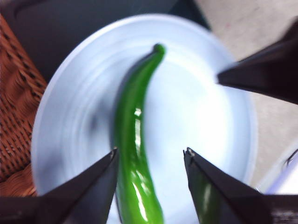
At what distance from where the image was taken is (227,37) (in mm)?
380

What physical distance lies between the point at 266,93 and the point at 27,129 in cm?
24.1

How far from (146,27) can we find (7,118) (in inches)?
7.14

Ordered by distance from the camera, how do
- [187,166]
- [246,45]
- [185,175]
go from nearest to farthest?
[187,166]
[185,175]
[246,45]

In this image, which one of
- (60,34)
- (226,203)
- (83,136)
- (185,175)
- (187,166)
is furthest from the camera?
(60,34)

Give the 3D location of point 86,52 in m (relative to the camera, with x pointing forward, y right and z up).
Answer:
(0.178, -0.056, 0.050)

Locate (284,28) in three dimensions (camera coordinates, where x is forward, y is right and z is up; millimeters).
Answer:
(437, 273, 173)

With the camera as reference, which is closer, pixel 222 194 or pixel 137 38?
pixel 222 194

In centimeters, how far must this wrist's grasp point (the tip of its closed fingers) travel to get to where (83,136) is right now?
8.7

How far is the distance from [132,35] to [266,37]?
1.097 feet

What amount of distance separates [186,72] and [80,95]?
0.108 m

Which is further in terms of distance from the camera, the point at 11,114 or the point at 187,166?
the point at 11,114

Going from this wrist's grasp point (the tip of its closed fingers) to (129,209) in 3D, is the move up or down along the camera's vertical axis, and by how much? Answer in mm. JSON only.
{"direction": "down", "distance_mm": 57}

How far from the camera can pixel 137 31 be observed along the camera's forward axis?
0.643 ft

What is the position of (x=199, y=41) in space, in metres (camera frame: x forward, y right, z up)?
(0.215, 0.048, 0.072)

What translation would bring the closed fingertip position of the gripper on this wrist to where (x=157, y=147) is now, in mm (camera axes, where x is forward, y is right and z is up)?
(82, 5, -9)

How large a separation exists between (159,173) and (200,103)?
0.281 feet

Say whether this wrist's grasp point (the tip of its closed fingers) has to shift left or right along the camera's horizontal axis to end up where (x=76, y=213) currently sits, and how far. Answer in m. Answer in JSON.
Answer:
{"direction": "left", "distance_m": 0.026}

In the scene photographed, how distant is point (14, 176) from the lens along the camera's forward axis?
0.223m

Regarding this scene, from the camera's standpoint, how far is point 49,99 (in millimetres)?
165

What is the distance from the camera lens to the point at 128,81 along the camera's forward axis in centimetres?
20.3

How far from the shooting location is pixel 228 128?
9.24 inches

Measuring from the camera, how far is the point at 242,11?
1.320 feet

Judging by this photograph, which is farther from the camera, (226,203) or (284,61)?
(284,61)

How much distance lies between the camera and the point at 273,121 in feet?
1.267

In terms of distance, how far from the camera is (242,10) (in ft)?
1.320

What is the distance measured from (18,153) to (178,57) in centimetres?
20.3
